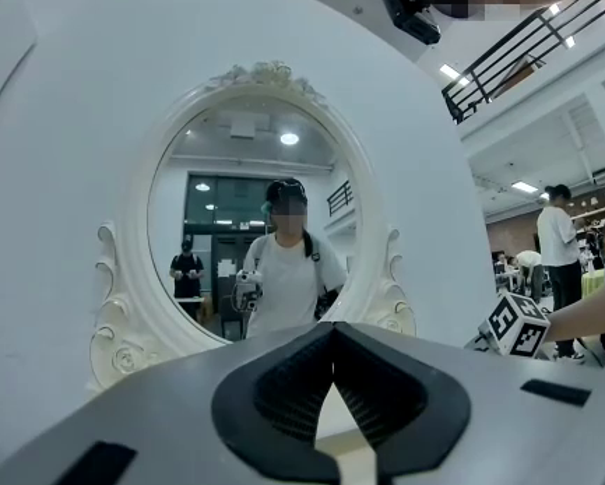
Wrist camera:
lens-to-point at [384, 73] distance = 647 mm
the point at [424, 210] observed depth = 550 mm
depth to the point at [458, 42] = 2232 mm
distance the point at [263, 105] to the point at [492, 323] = 671 mm
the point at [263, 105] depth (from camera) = 473 mm
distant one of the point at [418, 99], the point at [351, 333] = the point at [418, 99]
